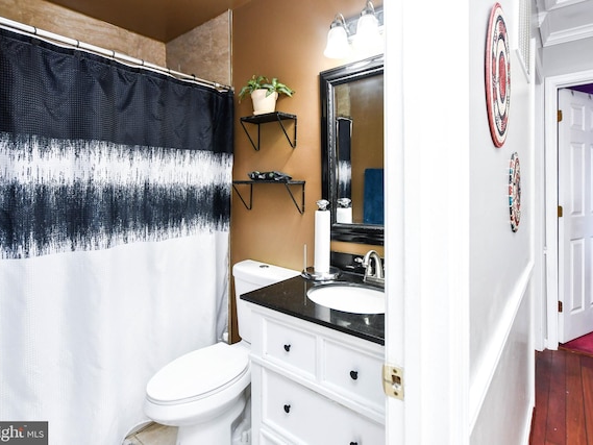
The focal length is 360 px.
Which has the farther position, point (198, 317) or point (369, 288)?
point (198, 317)

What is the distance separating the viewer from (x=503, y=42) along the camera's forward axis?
99 centimetres

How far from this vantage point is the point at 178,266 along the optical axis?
6.74 ft

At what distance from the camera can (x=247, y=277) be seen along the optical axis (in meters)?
1.97

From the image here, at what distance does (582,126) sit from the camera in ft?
8.98

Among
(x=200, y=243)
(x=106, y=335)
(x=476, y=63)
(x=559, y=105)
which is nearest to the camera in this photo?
(x=476, y=63)

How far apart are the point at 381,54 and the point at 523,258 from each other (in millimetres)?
1104

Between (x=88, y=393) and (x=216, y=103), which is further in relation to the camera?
(x=216, y=103)

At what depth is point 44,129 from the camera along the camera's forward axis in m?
1.55

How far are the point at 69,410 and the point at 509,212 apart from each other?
6.56 ft

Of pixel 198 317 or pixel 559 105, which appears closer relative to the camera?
pixel 198 317

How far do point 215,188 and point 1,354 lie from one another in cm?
125

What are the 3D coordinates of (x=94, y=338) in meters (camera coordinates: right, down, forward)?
(-0.94, 0.54, 1.72)

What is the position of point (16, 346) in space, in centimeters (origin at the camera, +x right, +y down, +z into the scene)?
(-115, 51, 153)

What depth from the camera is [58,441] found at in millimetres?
1633

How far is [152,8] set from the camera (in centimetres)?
223

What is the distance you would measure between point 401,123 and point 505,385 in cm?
102

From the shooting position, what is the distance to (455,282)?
60cm

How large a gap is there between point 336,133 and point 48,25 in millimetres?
1826

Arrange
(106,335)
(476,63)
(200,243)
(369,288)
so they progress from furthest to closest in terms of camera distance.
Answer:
(200,243) > (106,335) > (369,288) > (476,63)

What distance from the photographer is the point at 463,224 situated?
24.2 inches

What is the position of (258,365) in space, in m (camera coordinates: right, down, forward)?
(-0.14, 0.54, 1.38)

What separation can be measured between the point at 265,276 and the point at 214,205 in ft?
2.05
